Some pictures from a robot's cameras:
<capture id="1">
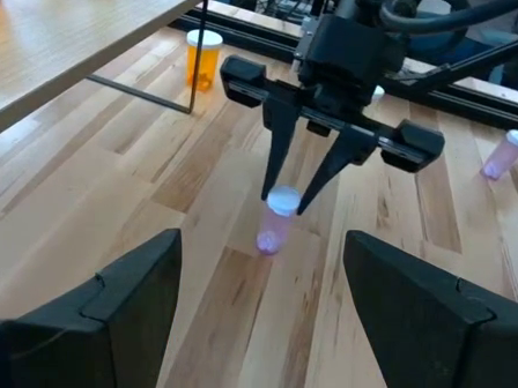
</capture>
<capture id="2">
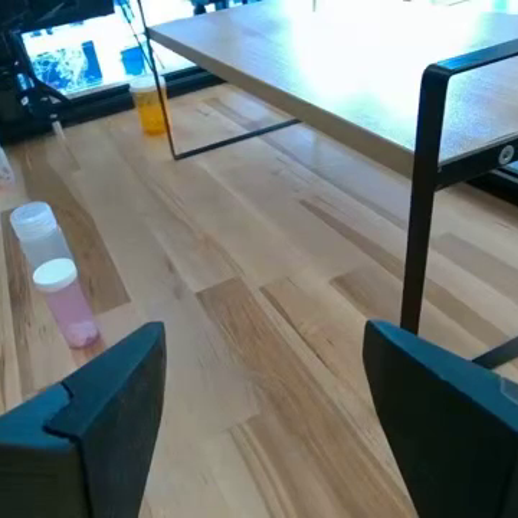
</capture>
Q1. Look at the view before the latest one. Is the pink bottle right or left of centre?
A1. Right.

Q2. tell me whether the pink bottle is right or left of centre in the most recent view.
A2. Left.

